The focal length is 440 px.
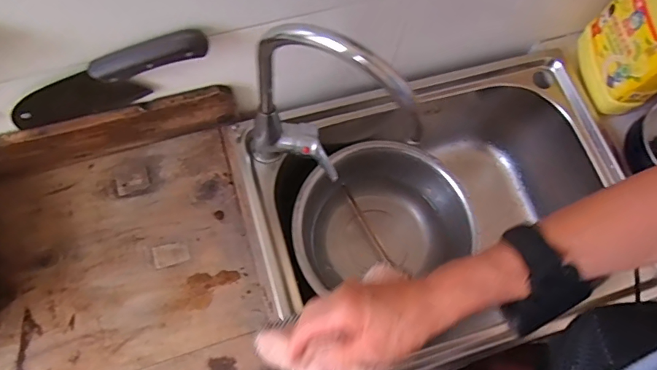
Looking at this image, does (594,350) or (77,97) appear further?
(77,97)

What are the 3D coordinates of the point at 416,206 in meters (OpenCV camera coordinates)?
(0.150, 0.037, 0.759)

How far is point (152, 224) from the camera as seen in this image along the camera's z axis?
0.560 metres

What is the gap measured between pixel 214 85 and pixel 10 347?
0.381 meters

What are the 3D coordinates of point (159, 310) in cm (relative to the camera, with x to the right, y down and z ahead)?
(-20.0, 14.9, 52.7)

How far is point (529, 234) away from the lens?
0.333 meters

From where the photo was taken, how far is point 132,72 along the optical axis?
1.453ft

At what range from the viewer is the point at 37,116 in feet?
1.608

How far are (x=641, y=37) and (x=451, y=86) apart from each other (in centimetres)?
24.0

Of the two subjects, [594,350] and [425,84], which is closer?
[594,350]

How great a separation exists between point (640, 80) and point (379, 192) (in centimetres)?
40.1

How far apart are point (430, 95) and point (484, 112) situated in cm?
17.0

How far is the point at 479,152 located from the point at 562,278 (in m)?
0.523

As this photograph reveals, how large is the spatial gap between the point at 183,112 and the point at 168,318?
24.9cm

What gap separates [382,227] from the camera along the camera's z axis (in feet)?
2.480

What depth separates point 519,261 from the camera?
32.2 cm

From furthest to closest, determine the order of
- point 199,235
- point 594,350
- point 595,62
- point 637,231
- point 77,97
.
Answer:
point 595,62, point 199,235, point 77,97, point 594,350, point 637,231

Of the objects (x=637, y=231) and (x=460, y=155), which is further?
(x=460, y=155)

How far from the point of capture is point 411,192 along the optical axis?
30.24 inches

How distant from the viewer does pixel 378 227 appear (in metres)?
0.756

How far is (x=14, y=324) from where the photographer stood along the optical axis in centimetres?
51.6

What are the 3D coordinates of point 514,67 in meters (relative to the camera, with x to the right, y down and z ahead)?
(0.280, -0.177, 0.669)

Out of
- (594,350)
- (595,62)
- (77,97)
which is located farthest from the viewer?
(595,62)
